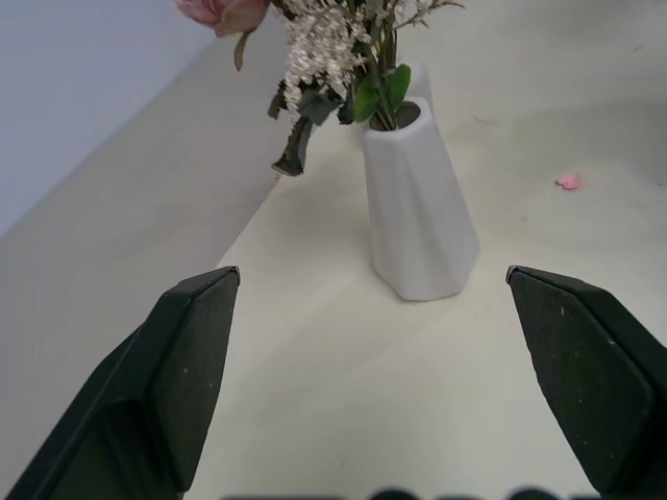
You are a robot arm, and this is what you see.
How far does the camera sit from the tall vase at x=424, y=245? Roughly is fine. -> About 26 centimeters.
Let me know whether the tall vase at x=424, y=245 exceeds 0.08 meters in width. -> No.
